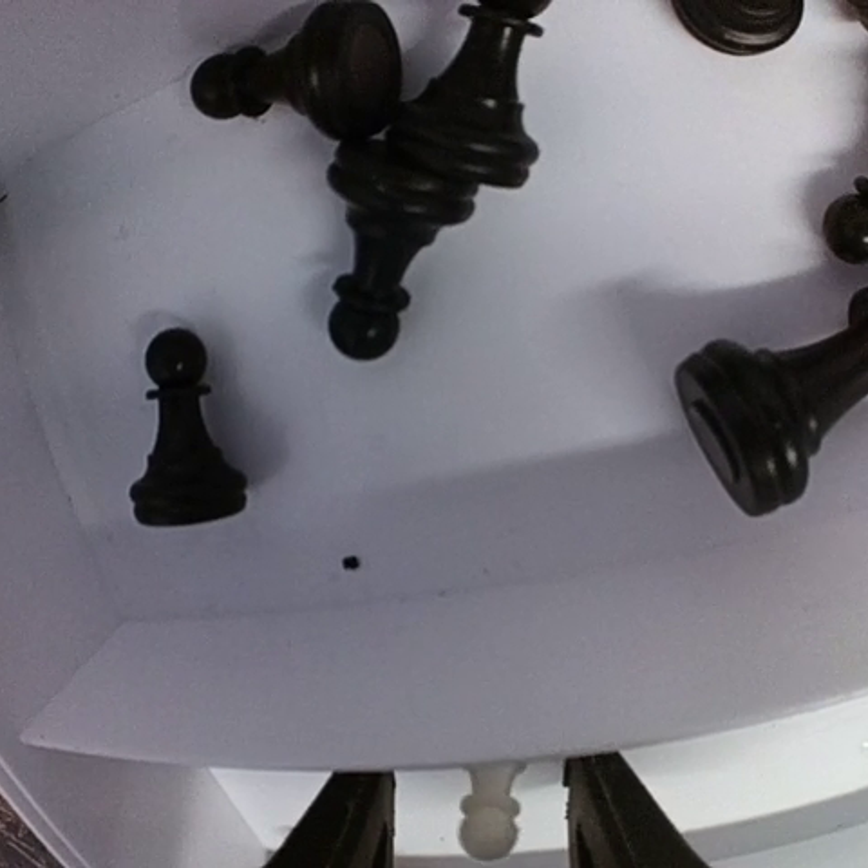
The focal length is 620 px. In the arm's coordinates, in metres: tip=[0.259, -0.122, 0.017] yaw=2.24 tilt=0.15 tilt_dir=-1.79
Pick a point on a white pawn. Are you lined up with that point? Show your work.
White pawn: pixel (490, 812)
Spot straight below the gripper: (480, 765)
Gap right in the picture ~ 0.003 m
Gap up in the picture ~ 0.002 m
Picture right, in the arm's axes = (cos(yaw), sin(yaw)) = (cos(2.24), sin(2.24)) = (-0.620, 0.784)
Picture up, in the arm's axes = (-sin(yaw), cos(yaw)) = (-0.784, -0.620)
Move = gap right * picture right + gap up * picture up = 0.003 * (-0.620, 0.784) + 0.002 * (-0.784, -0.620) = (-0.003, 0.001) m
Target = tip + move = (0.259, -0.122) + (-0.003, 0.001) = (0.256, -0.121) m
Distance to move = sqrt((-0.003)**2 + 0.001**2) = 0.003 m
Lined up (within 0.02 m)? 0.003 < 0.02, so yes
